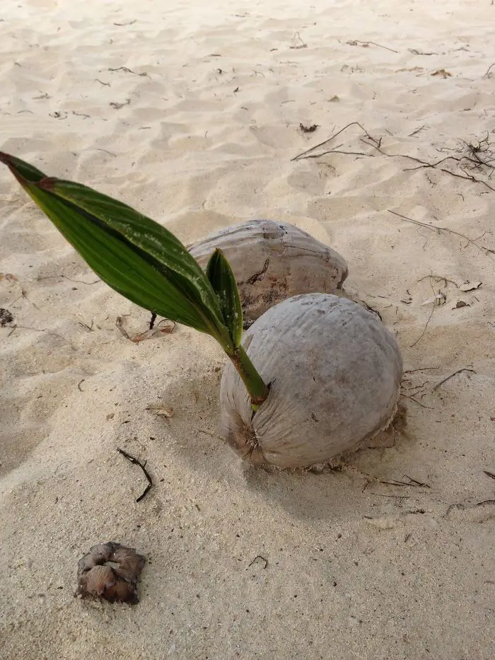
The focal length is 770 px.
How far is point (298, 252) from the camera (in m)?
1.09
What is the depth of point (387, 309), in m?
1.17
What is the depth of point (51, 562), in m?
0.79
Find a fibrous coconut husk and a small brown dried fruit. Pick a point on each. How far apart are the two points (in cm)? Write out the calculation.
Fibrous coconut husk: at (312, 383), depth ≈ 82.9 cm
Small brown dried fruit: at (110, 574), depth ≈ 75.9 cm
Offset in the image plane ≈ 27.6 cm
Depth offset = 82.9 − 75.9 = 7.0 cm
Total distance = √(offset in the image plane² + depth offset²) = √(27.6² + 7.0²) = 28.5 cm
